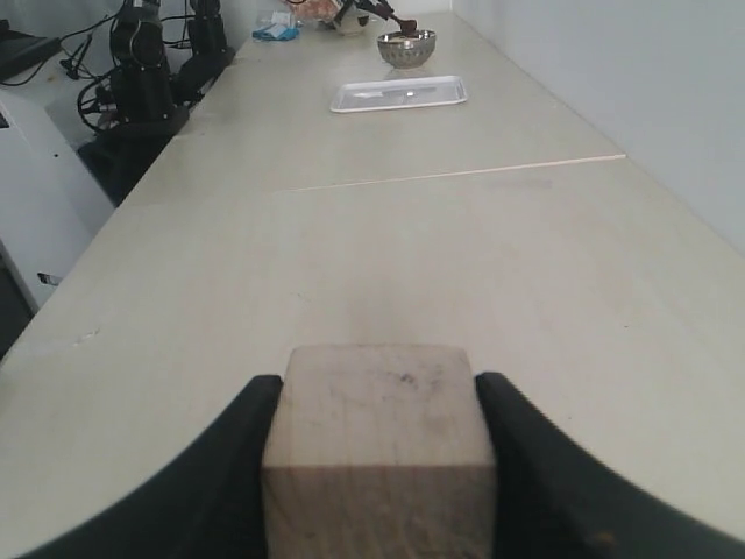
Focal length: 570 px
Operator: Please tell me the depth of the metal tray @ (397, 93) as seen from the camera.
A: 115.5 cm
B: 206.6 cm
Robot: A
Operator: Please tell me the depth of the metal bowl @ (408, 47) as seen from the camera.
A: 130.1 cm
B: 281.5 cm
C: 60.1 cm
Robot: A
Operator: Please tell me the depth of the small cube @ (378, 431) as seen from the camera.
A: 3.8 cm
B: 14.6 cm
C: 9.4 cm
D: 6.0 cm
Robot: C
Operator: Measure the width of the metal bowl @ (408, 47) from the image.
A: 7.8 cm
B: 15.1 cm
Robot: A
Operator: What's the end-to-end length of the metal bowl @ (408, 47)?
A: 12.6 cm
B: 24.9 cm
C: 49.2 cm
Robot: A
